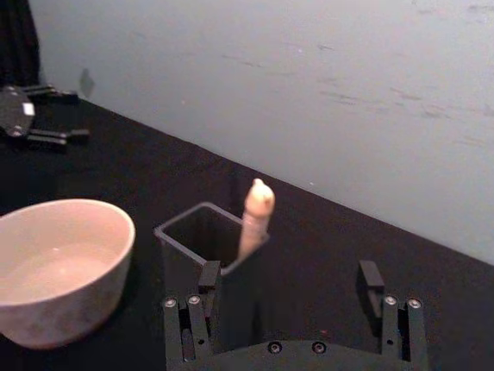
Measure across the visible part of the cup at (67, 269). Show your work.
Actual span ≈ 13.3 cm
Edge pixels: (67, 199), (67, 343)
Span in the image = 343 - 199 = 144 px
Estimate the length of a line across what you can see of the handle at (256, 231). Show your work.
Actual span ≈ 2.0 cm
Edge pixels: (241, 227), (269, 235)
Span in the image = √((269 - 241)² + (235 - 227)²) = 29 px
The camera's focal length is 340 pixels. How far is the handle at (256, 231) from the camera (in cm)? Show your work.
Depth = focal length · actual span / span in the image = 340 · 2.0 / 29 = 23.4 cm
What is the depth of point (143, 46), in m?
0.661
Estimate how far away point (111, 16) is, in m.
0.685
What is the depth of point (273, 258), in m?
0.395
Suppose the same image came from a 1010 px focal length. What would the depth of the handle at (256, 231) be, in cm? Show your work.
Depth = focal length · actual span / span in the image = 1010 · 2.0 / 29 = 69.7 cm
